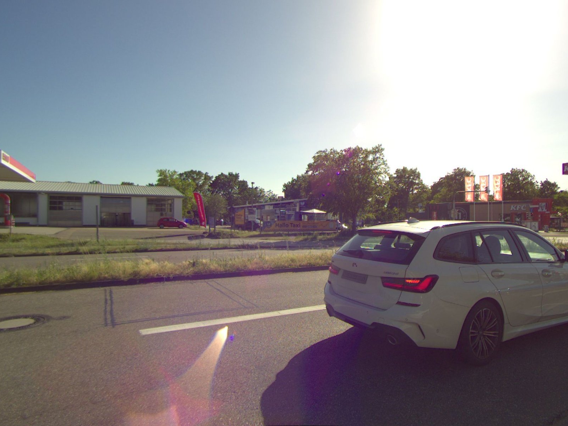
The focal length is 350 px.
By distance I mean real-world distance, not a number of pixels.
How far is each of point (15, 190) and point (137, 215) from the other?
570 inches

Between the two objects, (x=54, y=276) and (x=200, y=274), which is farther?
(x=200, y=274)

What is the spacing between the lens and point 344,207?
1257 inches

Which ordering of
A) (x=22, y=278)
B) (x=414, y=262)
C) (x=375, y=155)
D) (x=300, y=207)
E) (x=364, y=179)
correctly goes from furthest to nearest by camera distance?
(x=300, y=207) > (x=364, y=179) > (x=375, y=155) > (x=22, y=278) > (x=414, y=262)

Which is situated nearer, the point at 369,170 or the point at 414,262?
the point at 414,262

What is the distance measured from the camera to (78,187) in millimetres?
51422

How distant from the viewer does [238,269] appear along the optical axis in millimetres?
8974

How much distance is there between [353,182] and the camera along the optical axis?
35444 millimetres

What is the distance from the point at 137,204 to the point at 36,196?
12072 millimetres

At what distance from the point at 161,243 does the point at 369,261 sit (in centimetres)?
1945

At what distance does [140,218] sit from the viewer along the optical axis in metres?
53.6

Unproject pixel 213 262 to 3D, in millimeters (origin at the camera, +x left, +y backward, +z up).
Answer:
(1793, -9053, -1204)

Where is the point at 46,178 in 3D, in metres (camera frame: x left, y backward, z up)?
(36.85, -57.03, 5.12)

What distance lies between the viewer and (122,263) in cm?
834

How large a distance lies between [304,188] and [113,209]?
33.8 meters

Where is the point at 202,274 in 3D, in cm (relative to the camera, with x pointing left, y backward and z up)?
(195, -856, -142)

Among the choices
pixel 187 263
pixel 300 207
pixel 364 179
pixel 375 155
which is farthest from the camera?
pixel 300 207

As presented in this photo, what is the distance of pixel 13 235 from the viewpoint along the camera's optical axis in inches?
974

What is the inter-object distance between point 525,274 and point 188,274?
677 centimetres

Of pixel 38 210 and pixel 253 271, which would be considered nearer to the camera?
pixel 253 271

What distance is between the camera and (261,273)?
28.9ft

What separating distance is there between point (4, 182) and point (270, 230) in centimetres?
3931

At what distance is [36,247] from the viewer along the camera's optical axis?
17898 mm
